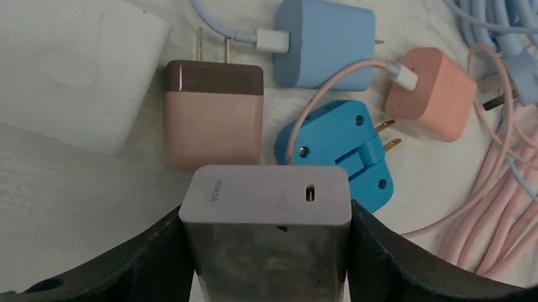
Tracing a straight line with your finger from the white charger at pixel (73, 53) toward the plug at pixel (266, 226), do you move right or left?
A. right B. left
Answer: A
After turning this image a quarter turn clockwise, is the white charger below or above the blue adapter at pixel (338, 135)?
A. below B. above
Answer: B
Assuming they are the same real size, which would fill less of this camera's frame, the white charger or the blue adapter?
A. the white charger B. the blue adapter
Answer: B
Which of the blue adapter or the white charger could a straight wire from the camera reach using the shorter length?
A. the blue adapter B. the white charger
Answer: B
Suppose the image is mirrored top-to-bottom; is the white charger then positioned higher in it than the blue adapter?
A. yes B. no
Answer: B
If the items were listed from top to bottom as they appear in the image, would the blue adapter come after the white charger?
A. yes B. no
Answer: A
